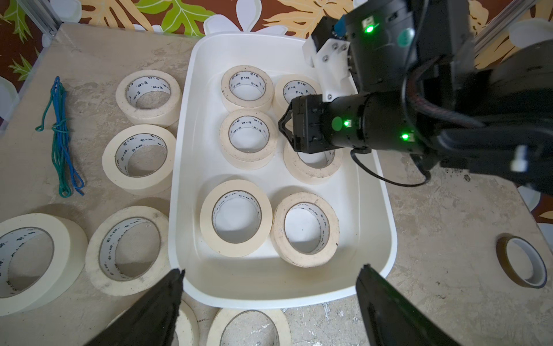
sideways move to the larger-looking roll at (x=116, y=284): 21.1 centimeters to the left
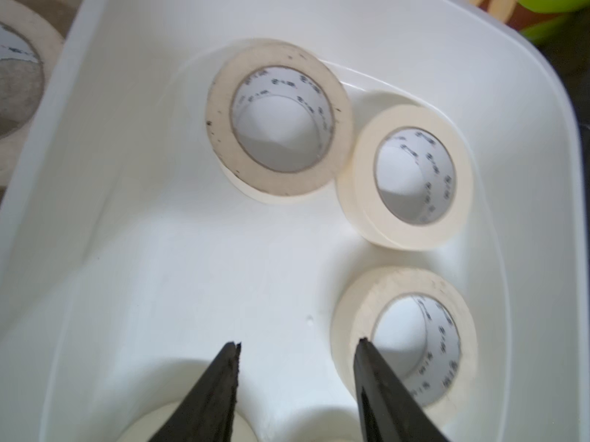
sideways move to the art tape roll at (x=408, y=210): 10.6 centimeters to the right
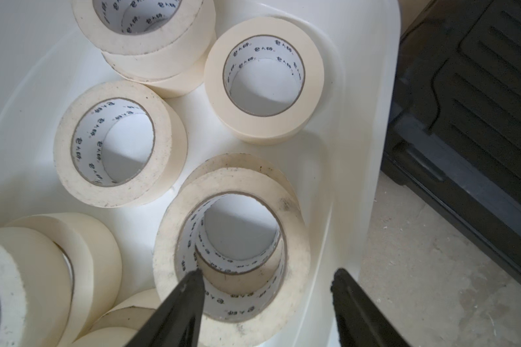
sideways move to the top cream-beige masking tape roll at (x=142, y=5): 13.5 centimeters to the left
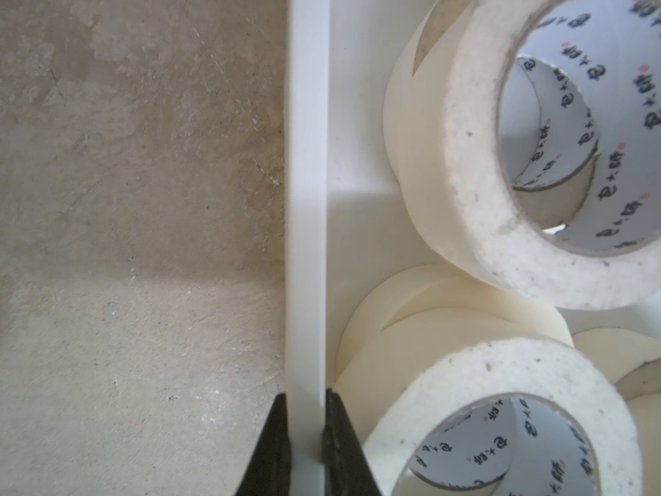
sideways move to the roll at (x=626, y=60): 12.2 centimeters to the right
